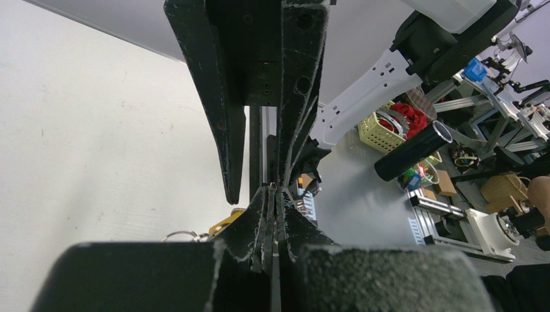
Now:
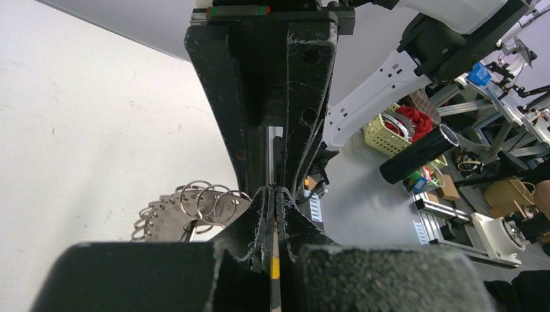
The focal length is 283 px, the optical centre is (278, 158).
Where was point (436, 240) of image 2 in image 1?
[430, 236]
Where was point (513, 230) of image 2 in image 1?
[507, 225]
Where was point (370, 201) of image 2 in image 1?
[365, 199]
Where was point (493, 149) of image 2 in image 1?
[489, 145]
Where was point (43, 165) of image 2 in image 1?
[33, 167]
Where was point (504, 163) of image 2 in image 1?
[501, 158]
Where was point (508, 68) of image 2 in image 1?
[503, 63]
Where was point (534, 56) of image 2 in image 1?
[530, 51]
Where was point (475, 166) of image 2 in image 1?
[472, 161]
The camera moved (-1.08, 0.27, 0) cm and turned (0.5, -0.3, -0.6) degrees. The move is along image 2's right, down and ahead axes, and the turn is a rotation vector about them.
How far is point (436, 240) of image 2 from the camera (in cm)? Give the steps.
Match in image 1: (430, 236)
Lens distortion: small
With the camera's turn undone = (430, 236) rotated by (-0.5, 0.3, 0.6) degrees = (431, 240)
Disparity in x = 431 - 436 = -5 px, too small to triangulate
Depth by eye ≈ 78.8 cm
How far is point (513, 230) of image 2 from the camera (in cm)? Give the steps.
Match in image 1: (507, 225)
Lens distortion: small
With the camera's turn undone = (507, 225) rotated by (-0.5, 0.3, 0.6) degrees = (509, 230)
Disparity in x = 509 - 513 = -4 px, too small to triangulate
Depth by eye ≈ 88.2 cm
